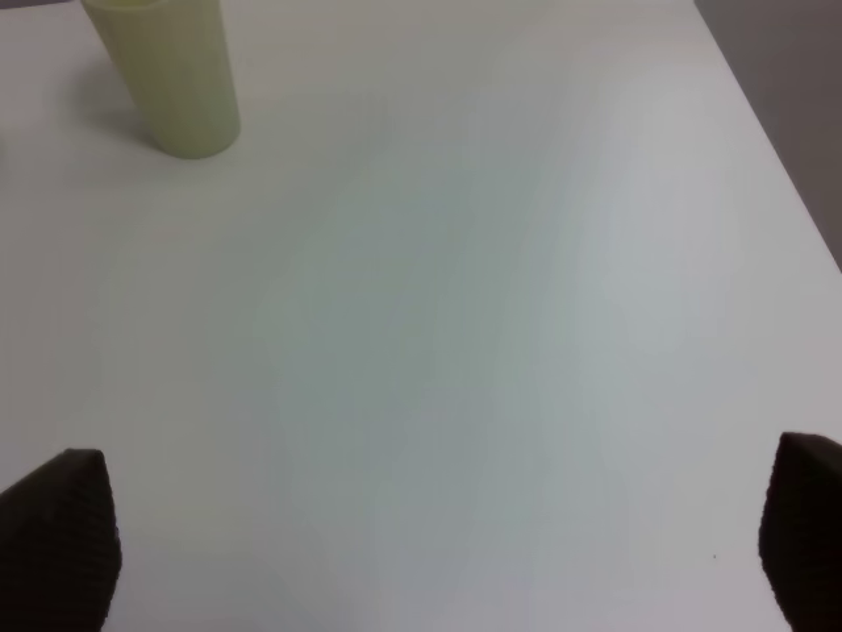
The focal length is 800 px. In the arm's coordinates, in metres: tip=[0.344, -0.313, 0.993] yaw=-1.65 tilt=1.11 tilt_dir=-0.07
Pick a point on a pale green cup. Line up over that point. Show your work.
Pale green cup: at (165, 73)
Going straight down, the gripper lands: below the picture
Gap right in the picture: about -0.135 m
Gap up in the picture: about 0.332 m
Picture right, in the arm's axes = (cos(yaw), sin(yaw)) = (cos(-1.65), sin(-1.65)) = (-0.079, -0.997)
Picture up, in the arm's axes = (-sin(yaw), cos(yaw)) = (0.997, -0.079)
Move = gap right * picture right + gap up * picture up = -0.135 * (-0.079, -0.997) + 0.332 * (0.997, -0.079) = (0.342, 0.108) m
Goal = tip + move = (0.344, -0.313) + (0.342, 0.108) = (0.686, -0.205) m
Length of the move = sqrt(0.342^2 + 0.108^2) = 0.359 m
Lined up to begin with (within 0.02 m)? 0.359 >= 0.02, so no
